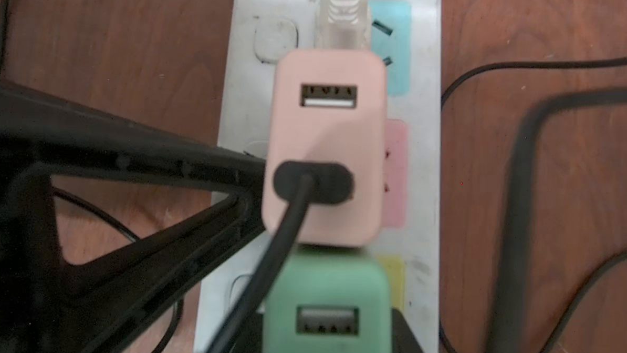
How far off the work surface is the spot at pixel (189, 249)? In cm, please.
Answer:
~5 centimetres.
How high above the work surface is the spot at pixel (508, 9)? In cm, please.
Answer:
~0 centimetres.
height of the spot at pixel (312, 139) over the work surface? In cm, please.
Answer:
~7 centimetres.
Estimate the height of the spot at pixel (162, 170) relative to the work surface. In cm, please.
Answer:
~6 centimetres.
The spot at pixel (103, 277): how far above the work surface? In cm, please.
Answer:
~6 centimetres.
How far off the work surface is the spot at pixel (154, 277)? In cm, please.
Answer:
~6 centimetres.
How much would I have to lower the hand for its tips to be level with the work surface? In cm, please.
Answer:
~4 centimetres.
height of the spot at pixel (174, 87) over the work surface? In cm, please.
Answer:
~0 centimetres.
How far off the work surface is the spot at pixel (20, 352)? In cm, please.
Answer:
~7 centimetres.
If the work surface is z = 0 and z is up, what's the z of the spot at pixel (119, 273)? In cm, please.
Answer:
~5 centimetres.
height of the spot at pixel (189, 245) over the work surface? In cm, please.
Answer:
~5 centimetres.
